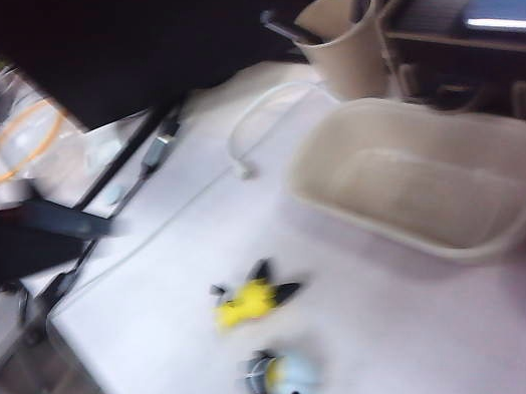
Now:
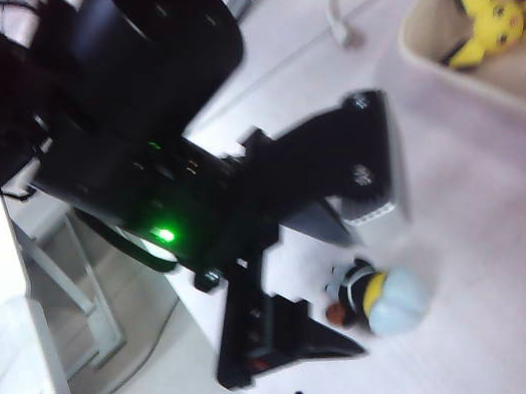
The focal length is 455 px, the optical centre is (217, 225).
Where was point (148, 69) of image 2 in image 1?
moved
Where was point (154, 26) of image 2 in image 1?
moved
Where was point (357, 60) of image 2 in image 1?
[255, 189]
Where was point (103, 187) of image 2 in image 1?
moved
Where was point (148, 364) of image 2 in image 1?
out of view
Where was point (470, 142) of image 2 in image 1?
[343, 251]
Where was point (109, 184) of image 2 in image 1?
moved
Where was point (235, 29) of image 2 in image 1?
moved
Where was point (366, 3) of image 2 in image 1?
[258, 144]
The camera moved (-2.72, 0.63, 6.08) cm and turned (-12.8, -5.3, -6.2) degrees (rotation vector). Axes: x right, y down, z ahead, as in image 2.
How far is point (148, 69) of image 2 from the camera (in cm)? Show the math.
Same point in image 1: it moved, so can't triangulate
Depth by eye ≈ 14.9 cm
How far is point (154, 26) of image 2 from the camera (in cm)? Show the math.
Same point in image 1: it moved, so can't triangulate
Depth by eye ≈ 14.3 cm
